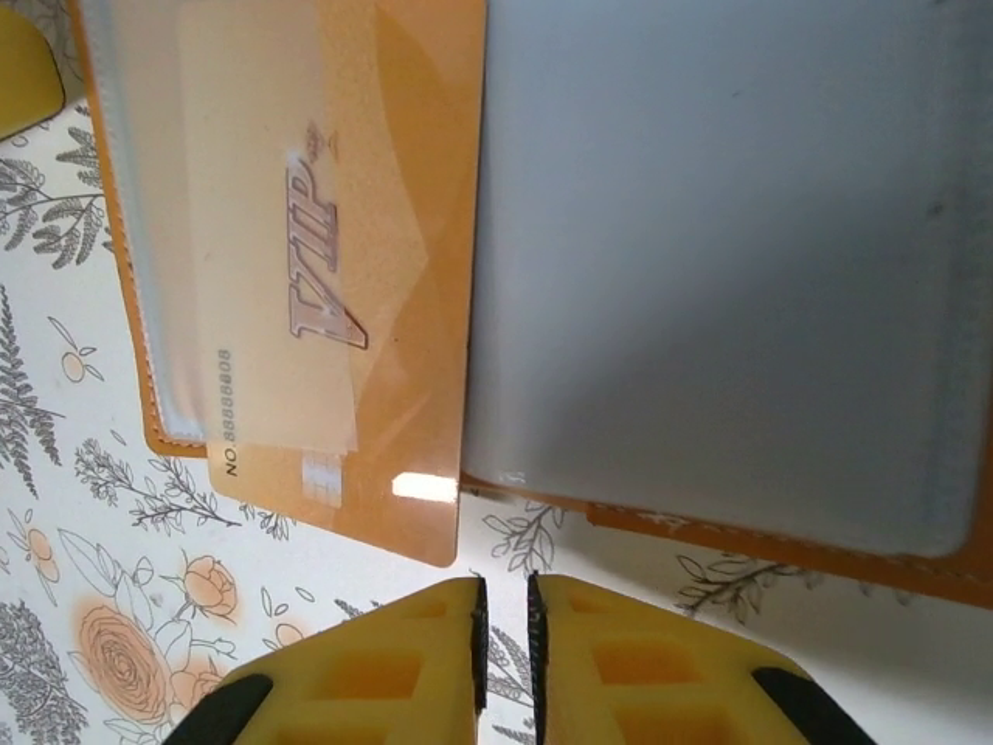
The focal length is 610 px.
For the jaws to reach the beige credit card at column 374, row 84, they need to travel 2 cm to the left, 7 cm up and 3 cm forward.
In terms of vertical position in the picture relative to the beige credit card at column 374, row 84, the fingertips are further down.
